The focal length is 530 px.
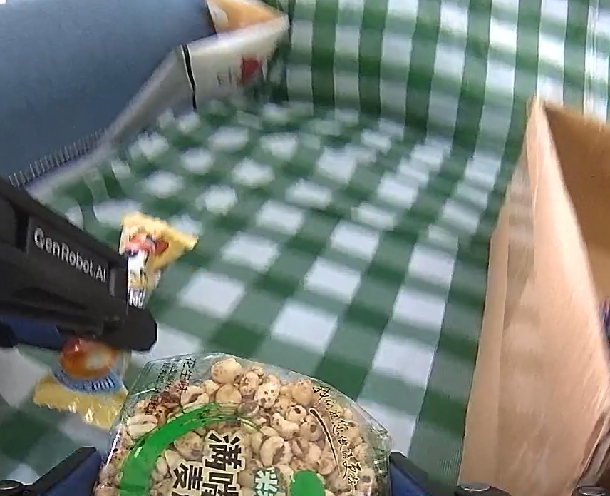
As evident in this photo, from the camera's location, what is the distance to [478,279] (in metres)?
0.398

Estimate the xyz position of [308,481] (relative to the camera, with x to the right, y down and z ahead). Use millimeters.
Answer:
(2, 50, 108)

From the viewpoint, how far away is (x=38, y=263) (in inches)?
4.31

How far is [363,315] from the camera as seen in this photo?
0.342m

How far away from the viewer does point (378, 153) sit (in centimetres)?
56.6

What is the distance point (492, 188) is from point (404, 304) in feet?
0.798

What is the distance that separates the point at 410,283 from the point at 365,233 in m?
0.065

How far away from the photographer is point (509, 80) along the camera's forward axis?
0.569 meters

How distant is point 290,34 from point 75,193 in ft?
1.188

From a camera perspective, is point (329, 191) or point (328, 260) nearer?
point (328, 260)

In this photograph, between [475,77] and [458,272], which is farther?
[475,77]

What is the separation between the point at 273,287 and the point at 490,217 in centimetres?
24.1

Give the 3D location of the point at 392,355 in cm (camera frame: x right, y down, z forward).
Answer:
(5.3, 6.3, 31.3)

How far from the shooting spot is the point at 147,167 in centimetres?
47.9

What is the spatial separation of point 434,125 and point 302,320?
38.1 centimetres

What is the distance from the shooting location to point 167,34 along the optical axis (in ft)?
1.702

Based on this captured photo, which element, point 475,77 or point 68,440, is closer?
point 68,440

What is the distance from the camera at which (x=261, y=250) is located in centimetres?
38.6

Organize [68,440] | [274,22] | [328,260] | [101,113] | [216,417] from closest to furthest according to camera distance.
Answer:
[216,417]
[68,440]
[328,260]
[101,113]
[274,22]

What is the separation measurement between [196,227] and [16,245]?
0.298m

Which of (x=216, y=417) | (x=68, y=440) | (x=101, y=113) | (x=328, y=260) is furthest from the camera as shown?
(x=101, y=113)

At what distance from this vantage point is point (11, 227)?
0.102 meters

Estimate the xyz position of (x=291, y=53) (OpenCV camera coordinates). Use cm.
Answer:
(-1.1, -24.4, 63.7)
